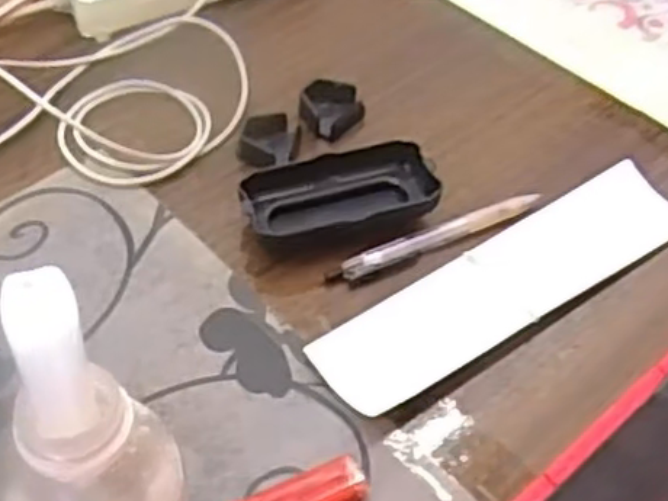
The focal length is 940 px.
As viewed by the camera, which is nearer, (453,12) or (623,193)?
(623,193)

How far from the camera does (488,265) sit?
0.52 metres

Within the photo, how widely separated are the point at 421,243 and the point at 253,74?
18.0 centimetres

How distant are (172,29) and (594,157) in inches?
11.69

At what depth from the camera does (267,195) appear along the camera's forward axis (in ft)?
1.79

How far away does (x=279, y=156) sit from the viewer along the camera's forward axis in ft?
1.88

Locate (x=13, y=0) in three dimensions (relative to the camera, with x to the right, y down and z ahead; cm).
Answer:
(-22.7, -17.6, 66.5)

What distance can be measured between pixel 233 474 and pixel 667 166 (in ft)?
1.09

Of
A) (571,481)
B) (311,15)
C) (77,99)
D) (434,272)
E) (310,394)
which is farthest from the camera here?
(311,15)

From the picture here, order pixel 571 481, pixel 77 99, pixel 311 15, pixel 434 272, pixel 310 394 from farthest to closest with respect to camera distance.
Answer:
pixel 311 15, pixel 77 99, pixel 434 272, pixel 310 394, pixel 571 481

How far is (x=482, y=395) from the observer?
0.48 meters

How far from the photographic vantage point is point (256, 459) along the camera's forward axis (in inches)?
17.67

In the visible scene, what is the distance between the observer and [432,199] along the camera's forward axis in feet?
1.78

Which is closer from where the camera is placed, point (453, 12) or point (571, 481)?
point (571, 481)

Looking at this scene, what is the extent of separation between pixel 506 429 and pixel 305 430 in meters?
0.10

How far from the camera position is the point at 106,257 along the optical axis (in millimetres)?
527

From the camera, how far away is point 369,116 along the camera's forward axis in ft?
2.02

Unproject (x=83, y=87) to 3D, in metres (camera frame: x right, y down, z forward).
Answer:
(-0.165, -0.106, 0.615)

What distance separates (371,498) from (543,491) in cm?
7.9

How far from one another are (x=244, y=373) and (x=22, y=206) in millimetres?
180

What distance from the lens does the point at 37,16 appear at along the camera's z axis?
66.8 cm

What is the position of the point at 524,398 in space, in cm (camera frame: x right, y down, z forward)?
(9.6, 7.5, 47.9)
